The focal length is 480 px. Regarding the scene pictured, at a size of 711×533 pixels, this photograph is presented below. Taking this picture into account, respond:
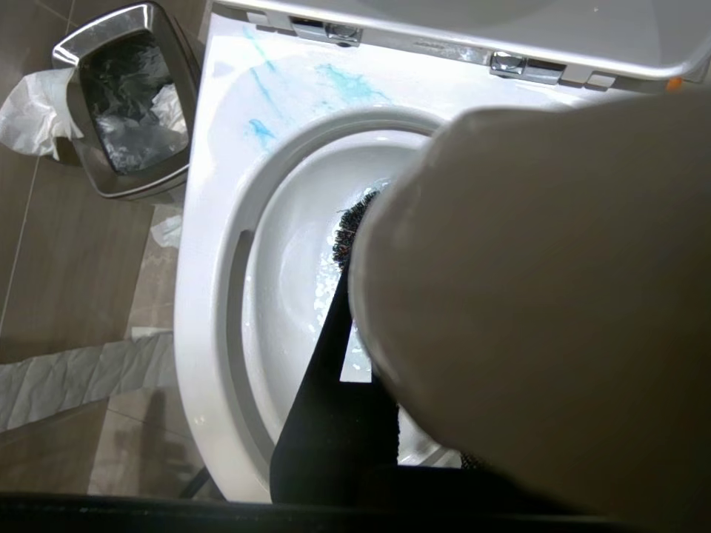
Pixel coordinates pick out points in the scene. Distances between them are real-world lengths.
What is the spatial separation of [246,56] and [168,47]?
8.37 inches

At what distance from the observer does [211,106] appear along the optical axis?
0.45 meters

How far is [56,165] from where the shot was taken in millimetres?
697

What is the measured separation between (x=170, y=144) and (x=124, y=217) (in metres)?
0.26

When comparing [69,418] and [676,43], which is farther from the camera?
[69,418]

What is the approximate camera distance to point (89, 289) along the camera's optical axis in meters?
0.83

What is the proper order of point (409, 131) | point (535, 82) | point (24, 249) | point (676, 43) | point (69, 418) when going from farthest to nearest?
point (69, 418) → point (24, 249) → point (409, 131) → point (535, 82) → point (676, 43)

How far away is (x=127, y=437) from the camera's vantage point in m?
0.95

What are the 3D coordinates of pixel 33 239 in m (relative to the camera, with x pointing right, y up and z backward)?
(-0.453, 0.038, -0.693)

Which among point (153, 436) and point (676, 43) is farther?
point (153, 436)

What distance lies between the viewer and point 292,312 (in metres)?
0.57

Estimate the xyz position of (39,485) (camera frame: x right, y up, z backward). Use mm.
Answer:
(-542, -377, -841)

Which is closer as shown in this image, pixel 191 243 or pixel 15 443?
pixel 191 243

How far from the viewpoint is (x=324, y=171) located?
1.731ft

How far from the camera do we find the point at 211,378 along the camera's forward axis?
46.3 centimetres

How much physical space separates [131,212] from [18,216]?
0.735 ft

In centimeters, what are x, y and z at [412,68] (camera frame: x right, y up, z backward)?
(5.0, 17.4, -42.0)

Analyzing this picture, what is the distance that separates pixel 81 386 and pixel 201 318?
0.36 meters

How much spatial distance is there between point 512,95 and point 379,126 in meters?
0.13

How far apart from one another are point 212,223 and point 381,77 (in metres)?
0.21

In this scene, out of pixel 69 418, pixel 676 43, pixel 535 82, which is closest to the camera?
pixel 676 43

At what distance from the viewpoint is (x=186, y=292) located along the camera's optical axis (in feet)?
1.52

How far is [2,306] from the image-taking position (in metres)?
0.68
